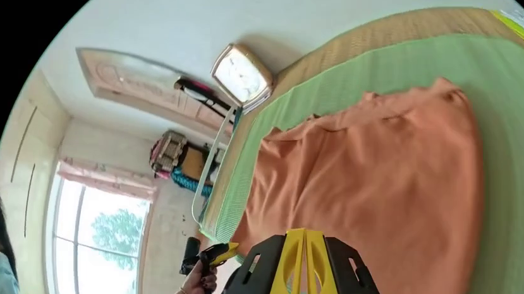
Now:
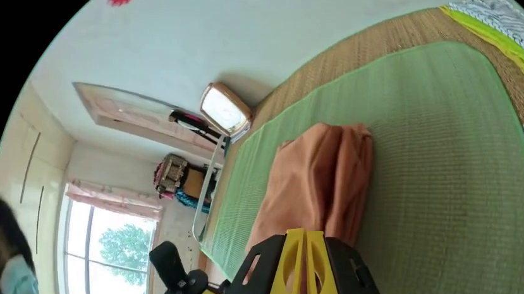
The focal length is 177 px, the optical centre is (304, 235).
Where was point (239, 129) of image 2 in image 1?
[256, 98]
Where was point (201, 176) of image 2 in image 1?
[201, 157]
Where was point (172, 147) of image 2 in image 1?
[173, 123]
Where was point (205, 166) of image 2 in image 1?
[207, 145]
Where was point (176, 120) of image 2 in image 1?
[181, 88]
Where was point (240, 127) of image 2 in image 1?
[257, 96]
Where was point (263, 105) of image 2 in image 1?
[288, 72]
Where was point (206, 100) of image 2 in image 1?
[221, 64]
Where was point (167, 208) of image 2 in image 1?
[161, 189]
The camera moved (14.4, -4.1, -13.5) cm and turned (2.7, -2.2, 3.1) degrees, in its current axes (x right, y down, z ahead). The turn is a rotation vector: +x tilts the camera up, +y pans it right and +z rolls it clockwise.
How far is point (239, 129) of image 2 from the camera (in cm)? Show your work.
In image 1: (256, 98)
Lens distortion: too large to triangulate
Estimated depth: about 104.7 cm
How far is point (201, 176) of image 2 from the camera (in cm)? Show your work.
In image 1: (201, 157)
Lens distortion: too large to triangulate
Estimated depth: about 240.2 cm
